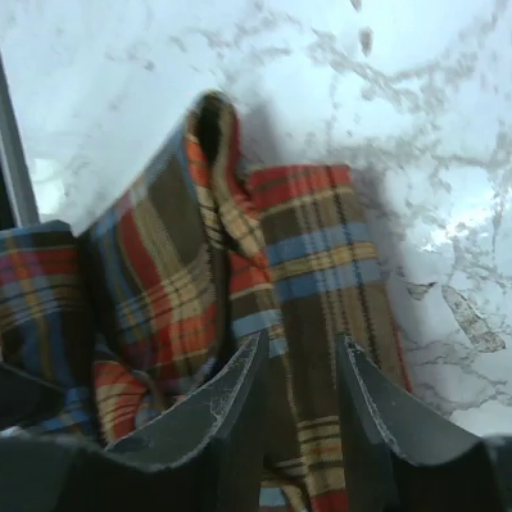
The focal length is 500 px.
The shirt @ <170, 264> within 5.1 cm of the fingers' ends? Yes or no?
no
